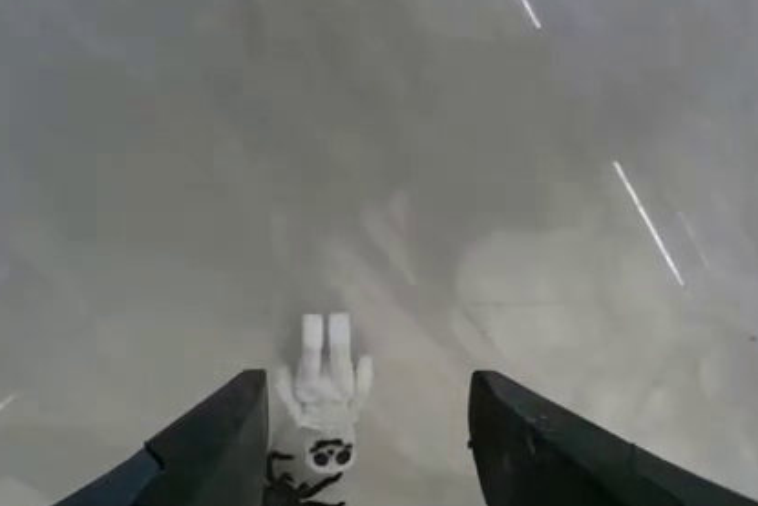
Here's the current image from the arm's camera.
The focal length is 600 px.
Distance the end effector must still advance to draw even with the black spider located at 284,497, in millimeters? approx. 19 mm
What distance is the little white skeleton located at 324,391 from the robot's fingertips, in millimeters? approx. 19 mm
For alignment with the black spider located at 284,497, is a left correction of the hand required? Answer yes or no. yes
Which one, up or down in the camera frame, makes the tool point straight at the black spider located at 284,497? down
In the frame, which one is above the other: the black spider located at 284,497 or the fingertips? the fingertips
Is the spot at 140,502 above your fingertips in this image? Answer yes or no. no
